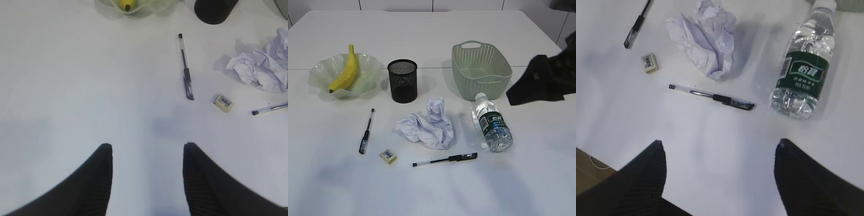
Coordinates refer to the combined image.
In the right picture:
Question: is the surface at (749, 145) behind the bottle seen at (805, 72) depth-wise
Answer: yes

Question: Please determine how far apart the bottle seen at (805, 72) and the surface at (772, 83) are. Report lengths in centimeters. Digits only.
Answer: 7.1

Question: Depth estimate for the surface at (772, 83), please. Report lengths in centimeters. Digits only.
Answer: 35.6

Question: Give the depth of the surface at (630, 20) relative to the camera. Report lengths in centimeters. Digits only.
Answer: 44.3

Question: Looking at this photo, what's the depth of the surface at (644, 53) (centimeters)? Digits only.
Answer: 42.1

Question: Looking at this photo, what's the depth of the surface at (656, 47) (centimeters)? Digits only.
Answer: 41.8

